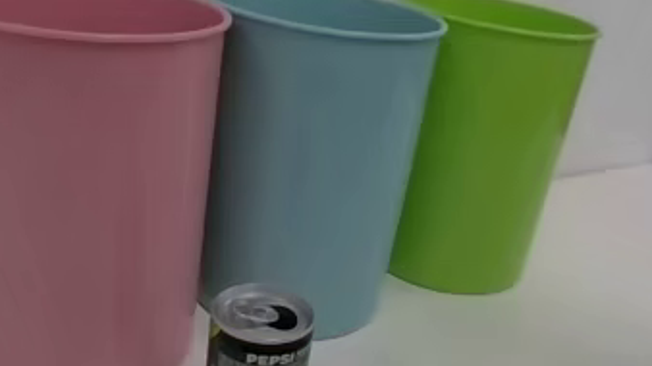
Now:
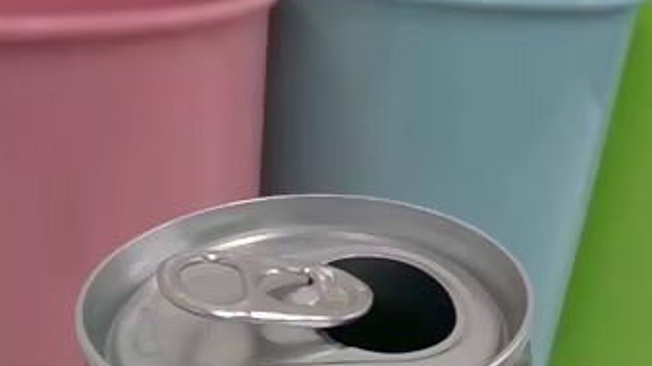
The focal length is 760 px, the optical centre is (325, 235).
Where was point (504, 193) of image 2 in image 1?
[354, 142]
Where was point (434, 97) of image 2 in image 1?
[314, 84]
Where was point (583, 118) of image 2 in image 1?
[401, 102]
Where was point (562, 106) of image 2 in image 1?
[387, 95]
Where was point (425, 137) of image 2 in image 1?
[309, 107]
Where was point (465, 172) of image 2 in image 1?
[331, 128]
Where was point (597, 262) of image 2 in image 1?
[430, 201]
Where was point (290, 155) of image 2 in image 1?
[232, 113]
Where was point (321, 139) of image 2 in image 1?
[251, 105]
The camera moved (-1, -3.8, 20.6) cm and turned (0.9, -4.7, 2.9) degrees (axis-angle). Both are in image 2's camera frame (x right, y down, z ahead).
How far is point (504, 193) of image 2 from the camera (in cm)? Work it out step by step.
In image 1: (354, 142)
Lens distortion: small
Without the rotation = (354, 142) rotated by (-0.9, 4.7, -2.9) degrees = (412, 151)
Parallax in x = 412 − 504 = -92 px
Pixels from centre = 412 − 325 = 87 px
Depth = (focal length × move right − pixels from centre × move ahead) / parallax = (760 × (-1) − 87 × 20.6) / (-92) = (-760 − 1792.2) / (-92) = -2552.2 / (-92) = 27.7 cm
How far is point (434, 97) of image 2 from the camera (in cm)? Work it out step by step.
In image 1: (314, 84)
Lens distortion: small
Without the rotation = (314, 84) rotated by (-0.9, 4.7, -2.9) degrees = (369, 95)
Parallax in x = 369 − 434 = -65 px
Pixels from centre = 369 − 325 = 44 px
Depth = (focal length × move right − pixels from centre × move ahead) / parallax = (760 × (-1) − 44 × 20.6) / (-65) = (-760 − 906.4) / (-65) = -1666.4 / (-65) = 25.6 cm
